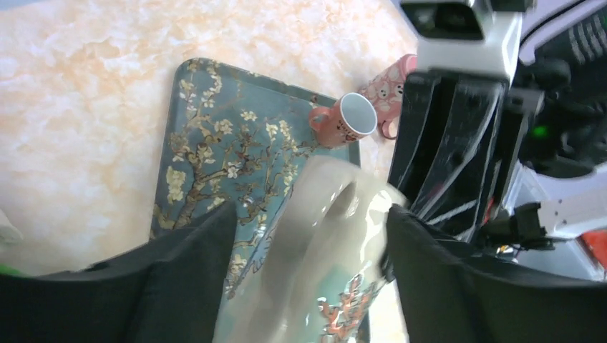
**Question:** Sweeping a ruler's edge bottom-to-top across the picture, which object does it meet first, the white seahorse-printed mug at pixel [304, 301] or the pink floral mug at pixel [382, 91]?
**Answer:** the white seahorse-printed mug

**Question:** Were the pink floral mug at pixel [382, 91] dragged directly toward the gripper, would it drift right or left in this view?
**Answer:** left

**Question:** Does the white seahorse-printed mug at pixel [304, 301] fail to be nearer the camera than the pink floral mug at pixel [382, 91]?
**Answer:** no

